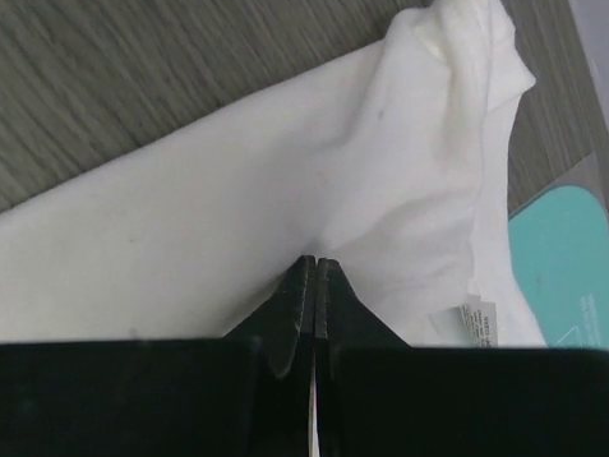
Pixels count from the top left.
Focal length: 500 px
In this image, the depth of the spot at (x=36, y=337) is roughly 0.123 meters.
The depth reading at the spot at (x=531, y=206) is 0.199 meters.
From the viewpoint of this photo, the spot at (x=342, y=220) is 0.152 meters away.
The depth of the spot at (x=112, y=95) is 0.123 meters.
